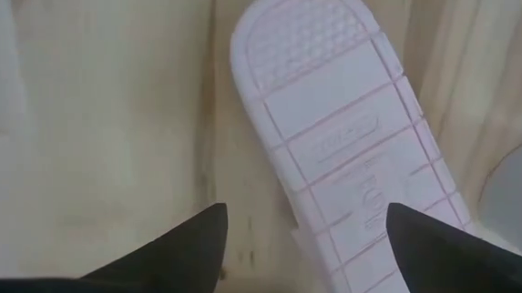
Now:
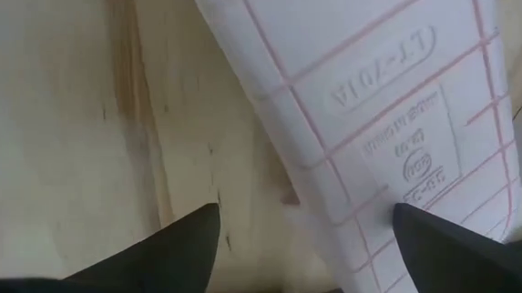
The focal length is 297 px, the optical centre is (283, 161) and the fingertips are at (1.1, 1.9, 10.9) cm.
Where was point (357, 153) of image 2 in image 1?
[328, 187]
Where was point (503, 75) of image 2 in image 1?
[434, 145]
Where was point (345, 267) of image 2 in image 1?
[324, 269]
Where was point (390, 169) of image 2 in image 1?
[353, 201]
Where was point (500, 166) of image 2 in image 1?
[449, 209]
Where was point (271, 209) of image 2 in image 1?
[282, 235]
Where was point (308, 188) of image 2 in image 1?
[297, 206]
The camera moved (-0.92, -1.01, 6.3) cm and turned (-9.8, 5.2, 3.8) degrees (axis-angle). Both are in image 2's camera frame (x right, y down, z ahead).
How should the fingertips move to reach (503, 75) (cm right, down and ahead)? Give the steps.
Same point in image 1: (434, 145)
Lens distortion: small
Without the rotation = (434, 145) rotated by (9.8, -5.2, -3.8) degrees = (402, 86)
Parallax in x = 402 - 503 = -101 px
Pixels from centre = 402 - 283 = 119 px
Depth = (focal length × move right - pixels from centre × move ahead) / parallax = (297 × (-0.92) - 119 × 6.3) / (-101) = (-273.24 - 749.7) / (-101) = -1022.94 / (-101) = 10.1 cm
Right of the camera = (x - centre x) × depth / focal length = (503 - 283) × 10.1 / 297 = 7.5 cm
Down from the camera = (y - centre y) × depth / focal length = (75 - 161) × 10.1 / 297 = -2.9 cm
Offset = (right, down, depth) - fingertips = (7.5, -2.9, 10.1) - (1.1, 1.9, 10.9) = (6.4, -4.8, -0.8) cm
Would the fingertips close on that exact spot? no
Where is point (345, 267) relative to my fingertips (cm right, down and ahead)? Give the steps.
Same point in image 1: (324, 269)
Lens distortion: small
Without the rotation = (324, 269) rotated by (9.8, -5.2, -3.8) degrees = (301, 212)
Parallax in y = 212 - 267 = -55 px
Pixels from centre = 212 - 161 = 51 px
Depth = (focal length × move down - pixels from centre × move ahead) / parallax = (297 × (-1.01) - 51 × 6.3) / (-55) = (-299.97 - 321.3) / (-55) = -621.27 / (-55) = 11.3 cm
Right of the camera = (x - centre x) × depth / focal length = (345 - 283) × 11.3 / 297 = 2.4 cm
Down from the camera = (y - centre y) × depth / focal length = (267 - 161) × 11.3 / 297 = 4.0 cm
Offset = (right, down, depth) - fingertips = (2.4, 4.0, 11.3) - (1.1, 1.9, 10.9) = (1.3, 2.1, 0.4) cm
Would the fingertips close on that exact spot? no
